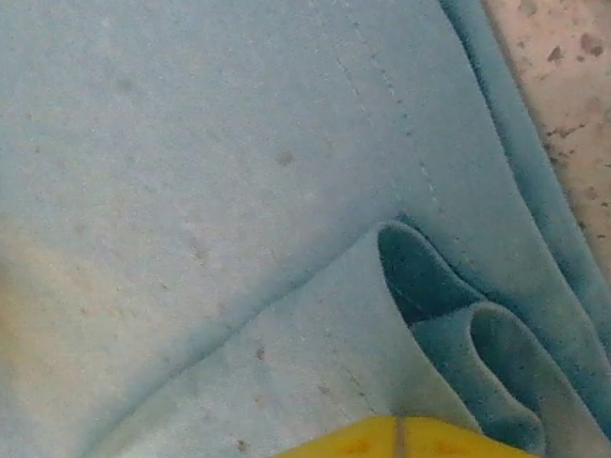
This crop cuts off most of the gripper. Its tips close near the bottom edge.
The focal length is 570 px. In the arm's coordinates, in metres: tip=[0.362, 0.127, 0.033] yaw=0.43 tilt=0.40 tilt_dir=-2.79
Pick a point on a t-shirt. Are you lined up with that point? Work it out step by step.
T-shirt: pixel (142, 95)
Spot straight below the gripper: (443, 365)
Gap right in the image ≈ -0.063 m
Gap up in the image ≈ 0.049 m
Image right, in the arm's axes = (cos(yaw), sin(yaw)) = (cos(0.43), sin(0.43)) = (0.909, 0.417)
Image up, in the arm's axes = (-sin(yaw), cos(yaw)) = (-0.417, 0.909)
Move = gap right × image right + gap up × image up = -0.063 × (0.909, 0.417) + 0.049 × (-0.417, 0.909) = (-0.078, 0.018) m
Target = tip + move = (0.362, 0.127) + (-0.078, 0.018) = (0.284, 0.145) m
Length of the move = √((-0.078)² + 0.018²) = 0.080 m
Lined up (within 0.02 m)? 0.080 ≥ 0.02, so no
